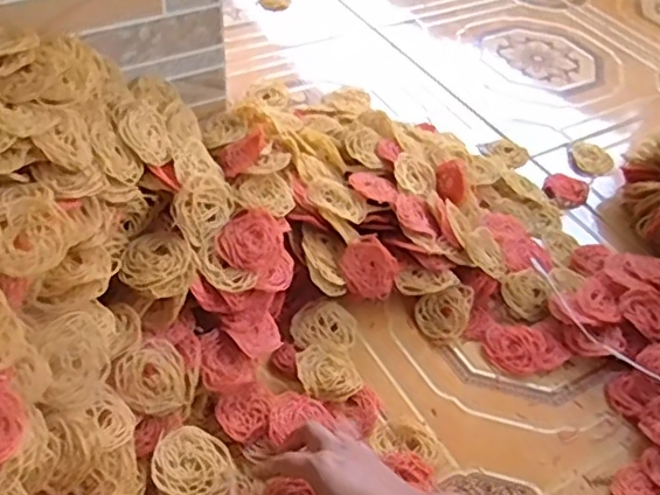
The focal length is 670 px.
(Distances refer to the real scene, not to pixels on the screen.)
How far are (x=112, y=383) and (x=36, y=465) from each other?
0.306ft

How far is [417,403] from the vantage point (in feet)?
2.104

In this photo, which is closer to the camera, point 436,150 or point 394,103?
point 436,150

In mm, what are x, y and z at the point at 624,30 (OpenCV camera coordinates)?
(538, -396, 1223)

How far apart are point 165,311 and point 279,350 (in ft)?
0.414

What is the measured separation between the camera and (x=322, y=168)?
2.419 feet

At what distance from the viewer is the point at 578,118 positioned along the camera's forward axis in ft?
3.312

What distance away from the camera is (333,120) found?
876 millimetres

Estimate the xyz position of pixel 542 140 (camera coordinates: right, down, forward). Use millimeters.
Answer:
(306, -154, 964)

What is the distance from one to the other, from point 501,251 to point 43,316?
469 millimetres

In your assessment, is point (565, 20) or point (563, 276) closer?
point (563, 276)

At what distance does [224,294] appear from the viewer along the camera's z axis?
0.614 m

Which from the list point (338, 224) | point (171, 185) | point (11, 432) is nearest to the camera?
point (11, 432)

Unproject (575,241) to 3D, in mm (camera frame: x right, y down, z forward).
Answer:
(297, -8, 810)

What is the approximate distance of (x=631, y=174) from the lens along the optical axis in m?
0.843

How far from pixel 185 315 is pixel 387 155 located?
0.991 feet

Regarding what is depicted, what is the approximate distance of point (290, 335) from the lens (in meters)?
0.673

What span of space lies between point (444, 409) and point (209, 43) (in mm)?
426

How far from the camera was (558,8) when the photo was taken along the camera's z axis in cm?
126.3

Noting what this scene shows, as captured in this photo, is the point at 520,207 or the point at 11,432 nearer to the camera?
the point at 11,432

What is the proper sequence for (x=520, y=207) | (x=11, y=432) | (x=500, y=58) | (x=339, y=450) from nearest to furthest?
(x=11, y=432), (x=339, y=450), (x=520, y=207), (x=500, y=58)

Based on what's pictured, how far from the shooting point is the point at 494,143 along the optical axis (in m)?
0.937

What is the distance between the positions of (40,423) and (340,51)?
842 millimetres
